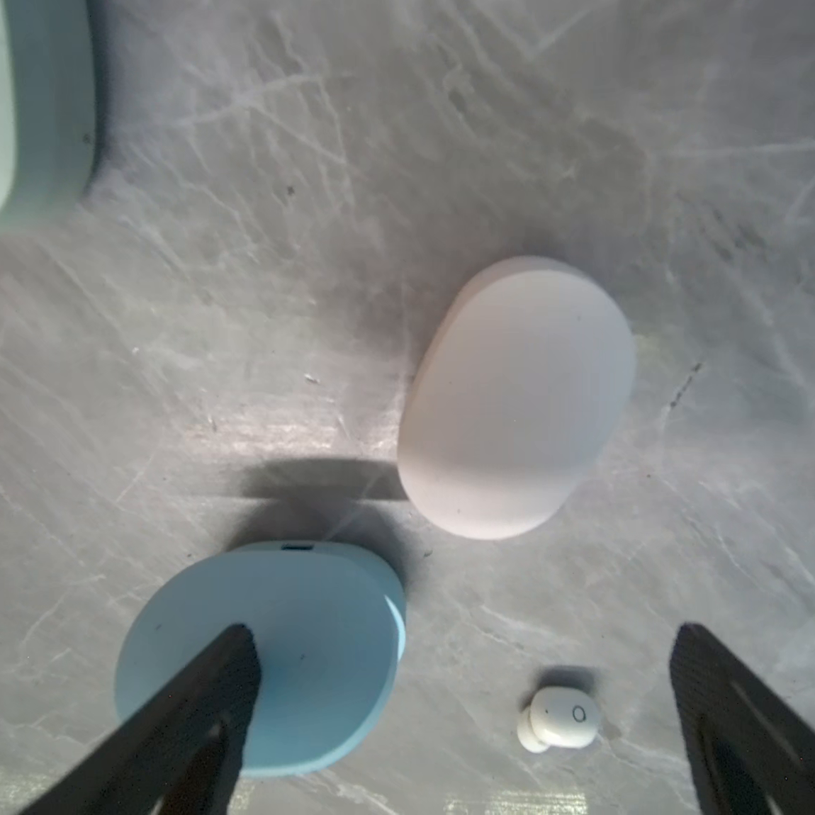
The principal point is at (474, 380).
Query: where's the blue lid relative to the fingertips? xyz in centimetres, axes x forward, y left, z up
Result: (1.8, 3.4, -0.5)
